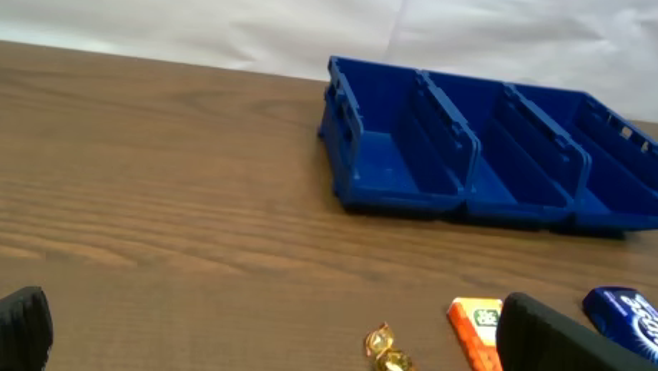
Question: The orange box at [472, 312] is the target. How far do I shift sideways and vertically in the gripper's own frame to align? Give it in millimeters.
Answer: Right by 129 mm, down by 162 mm

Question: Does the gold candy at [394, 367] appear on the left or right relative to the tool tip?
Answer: Right

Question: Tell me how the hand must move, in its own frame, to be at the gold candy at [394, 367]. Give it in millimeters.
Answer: Right by 68 mm, down by 158 mm, forward by 117 mm

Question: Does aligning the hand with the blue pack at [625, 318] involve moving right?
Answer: Yep

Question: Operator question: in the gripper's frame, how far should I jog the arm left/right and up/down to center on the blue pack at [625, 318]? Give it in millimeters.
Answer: Right by 230 mm, down by 163 mm

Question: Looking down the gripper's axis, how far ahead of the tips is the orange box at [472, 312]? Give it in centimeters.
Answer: 16.5 cm

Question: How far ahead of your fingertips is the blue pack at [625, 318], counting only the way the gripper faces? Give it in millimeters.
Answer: 167 mm

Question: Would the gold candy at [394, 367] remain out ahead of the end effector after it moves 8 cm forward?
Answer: Yep

